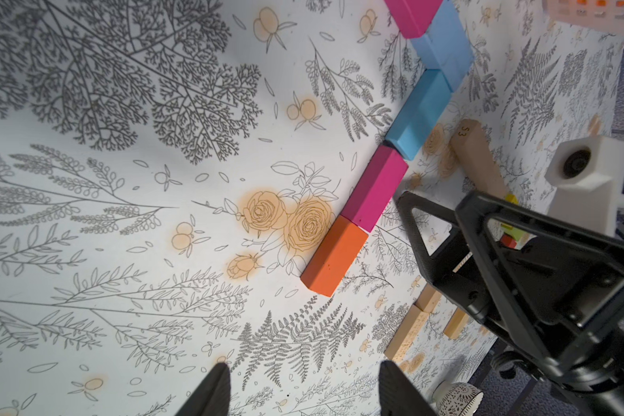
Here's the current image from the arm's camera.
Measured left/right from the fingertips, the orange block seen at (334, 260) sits 0.03 m right.
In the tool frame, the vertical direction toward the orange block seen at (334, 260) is down.
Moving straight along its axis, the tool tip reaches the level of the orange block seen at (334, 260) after 0.11 m.
